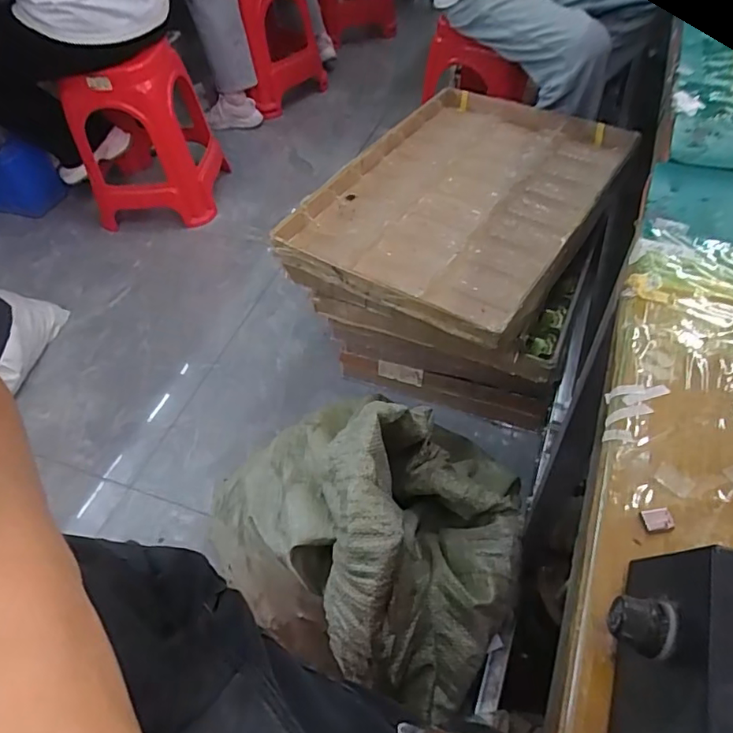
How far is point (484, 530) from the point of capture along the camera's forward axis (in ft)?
2.185

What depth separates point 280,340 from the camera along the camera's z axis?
4.440 feet

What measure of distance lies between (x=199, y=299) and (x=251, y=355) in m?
0.270

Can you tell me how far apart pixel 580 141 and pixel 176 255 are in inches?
44.25

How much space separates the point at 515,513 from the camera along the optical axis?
677 mm

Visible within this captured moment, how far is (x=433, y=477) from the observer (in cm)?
70.7

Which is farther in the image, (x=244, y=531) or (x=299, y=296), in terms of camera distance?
(x=299, y=296)

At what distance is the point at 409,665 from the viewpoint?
574 millimetres

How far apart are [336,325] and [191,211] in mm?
821

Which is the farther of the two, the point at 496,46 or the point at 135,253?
the point at 135,253

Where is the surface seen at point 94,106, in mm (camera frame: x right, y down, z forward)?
(-693, -663, 1374)

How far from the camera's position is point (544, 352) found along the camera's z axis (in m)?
0.928

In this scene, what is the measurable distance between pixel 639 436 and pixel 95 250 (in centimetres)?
174.4

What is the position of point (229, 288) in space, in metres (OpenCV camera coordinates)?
(-0.380, -0.216, 1.496)

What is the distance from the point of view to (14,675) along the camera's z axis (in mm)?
135

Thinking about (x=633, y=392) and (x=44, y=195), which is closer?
(x=633, y=392)

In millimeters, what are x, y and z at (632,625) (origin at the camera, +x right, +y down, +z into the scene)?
(71, 69, 144)

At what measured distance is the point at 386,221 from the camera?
1.021 metres

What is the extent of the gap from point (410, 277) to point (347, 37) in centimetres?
215.3

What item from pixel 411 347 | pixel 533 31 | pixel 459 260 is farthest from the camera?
pixel 533 31

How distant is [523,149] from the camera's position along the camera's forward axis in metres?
1.121

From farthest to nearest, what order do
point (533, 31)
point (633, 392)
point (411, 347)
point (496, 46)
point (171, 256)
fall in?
point (171, 256) > point (496, 46) > point (533, 31) > point (411, 347) > point (633, 392)

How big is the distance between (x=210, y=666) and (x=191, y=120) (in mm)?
1710
